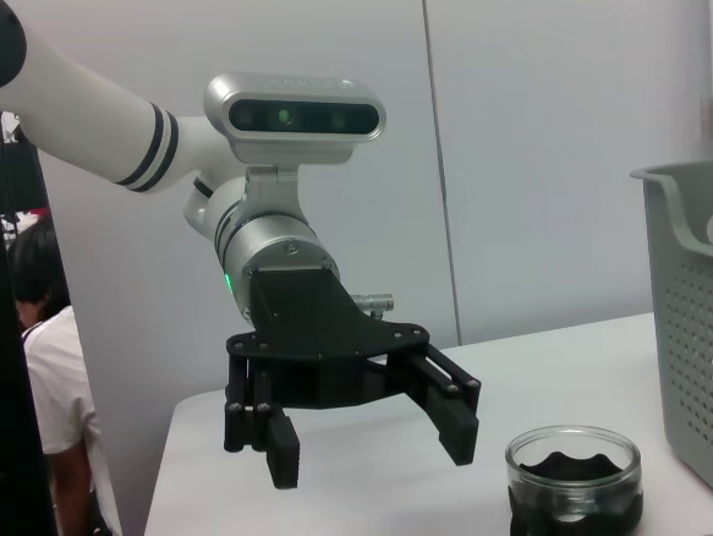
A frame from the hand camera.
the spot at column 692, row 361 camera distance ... 45 cm.
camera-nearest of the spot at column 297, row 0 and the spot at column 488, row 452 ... The spot at column 488, row 452.
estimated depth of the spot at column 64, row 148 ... 47 cm.
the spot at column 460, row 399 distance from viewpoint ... 35 cm.
